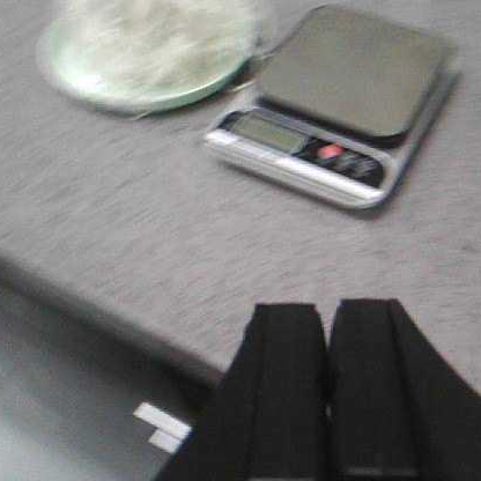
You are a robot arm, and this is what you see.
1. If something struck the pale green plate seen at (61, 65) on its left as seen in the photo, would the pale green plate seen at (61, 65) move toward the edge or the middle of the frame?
the middle
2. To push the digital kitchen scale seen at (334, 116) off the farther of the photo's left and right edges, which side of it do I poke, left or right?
right
